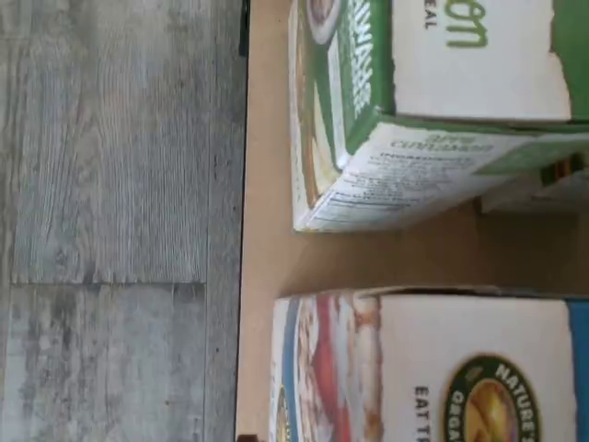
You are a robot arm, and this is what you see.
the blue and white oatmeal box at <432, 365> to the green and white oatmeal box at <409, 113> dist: 54mm
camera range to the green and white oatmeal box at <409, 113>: 123mm
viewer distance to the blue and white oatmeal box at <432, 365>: 115mm
